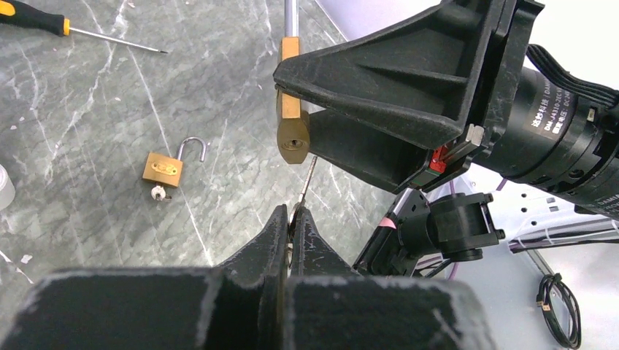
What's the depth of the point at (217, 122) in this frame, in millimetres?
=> 404 millimetres
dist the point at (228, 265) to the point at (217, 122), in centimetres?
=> 34.9 centimetres
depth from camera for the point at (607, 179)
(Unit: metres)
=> 0.152 metres
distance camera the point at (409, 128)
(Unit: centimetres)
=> 13.1 centimetres
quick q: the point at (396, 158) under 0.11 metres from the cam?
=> No
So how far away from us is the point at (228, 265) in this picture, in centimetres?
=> 8.2 centimetres
